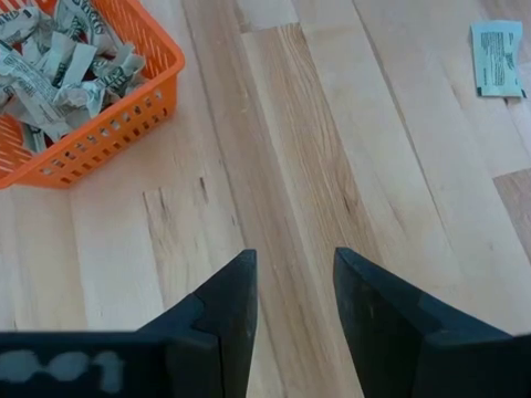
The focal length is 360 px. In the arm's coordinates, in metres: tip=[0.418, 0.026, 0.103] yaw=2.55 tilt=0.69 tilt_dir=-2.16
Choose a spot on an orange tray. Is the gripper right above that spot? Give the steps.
Orange tray: at (121, 105)
Where the gripper would land: (285, 295)
Gap right in the image ≈ -0.081 m
Gap up in the image ≈ 0.085 m
Image right, in the arm's axes = (cos(yaw), sin(yaw)) = (cos(2.55), sin(2.55)) = (-0.830, 0.558)
Image up, in the arm's axes = (-sin(yaw), cos(yaw)) = (-0.558, -0.830)
Move = gap right * image right + gap up * image up = -0.081 * (-0.830, 0.558) + 0.085 * (-0.558, -0.830) = (0.020, -0.116) m
New position = tip + move = (0.418, 0.026) + (0.020, -0.116) = (0.438, -0.090) m
Distance to move = sqrt(0.020^2 + (-0.116)^2) = 0.118 m
Lined up (within 0.02 m)? 0.118 >= 0.02, so no
